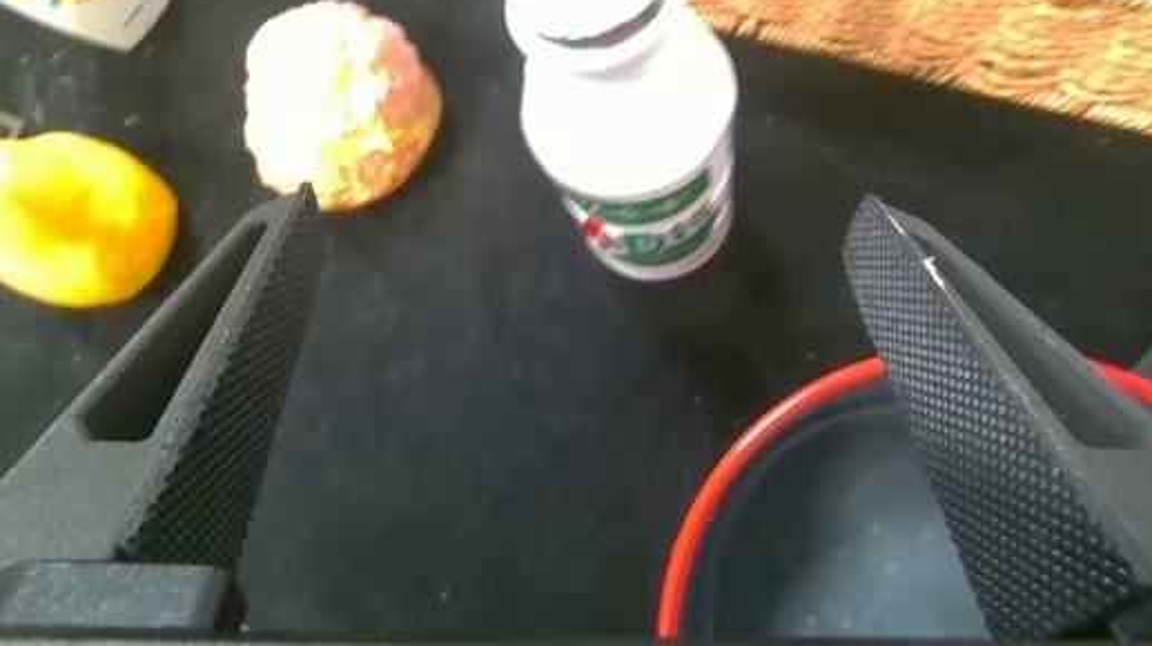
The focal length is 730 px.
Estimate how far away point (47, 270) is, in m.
0.27
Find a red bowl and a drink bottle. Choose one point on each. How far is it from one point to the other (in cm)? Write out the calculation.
Red bowl: at (870, 511), depth: about 21.9 cm
Drink bottle: at (627, 90), depth: about 14.3 cm
Gap in the image plane: about 13.9 cm
Depth gap = 21.9 - 14.3 = 7.6 cm
Straight-line distance = sqrt(gap in the image plane^2 + depth gap^2) = sqrt(13.9^2 + 7.6^2) = 15.8 cm
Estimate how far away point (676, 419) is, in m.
0.24
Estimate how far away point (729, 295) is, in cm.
24.8
